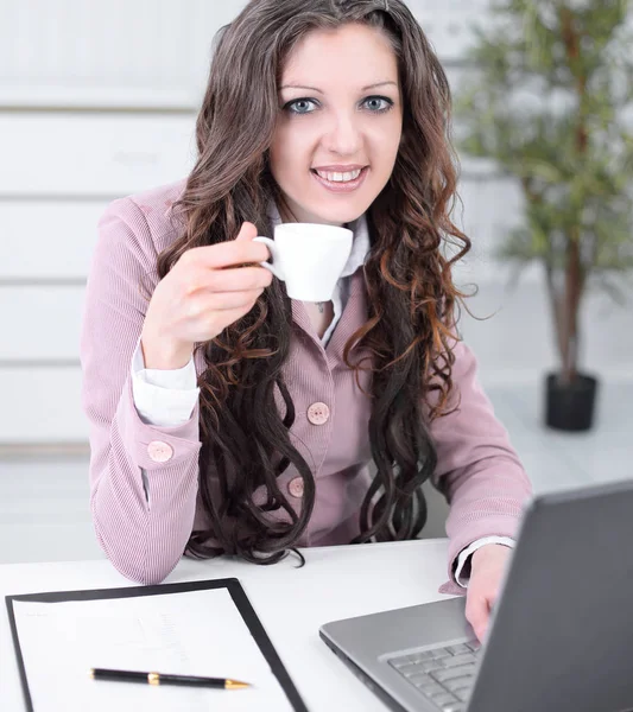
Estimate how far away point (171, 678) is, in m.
0.92
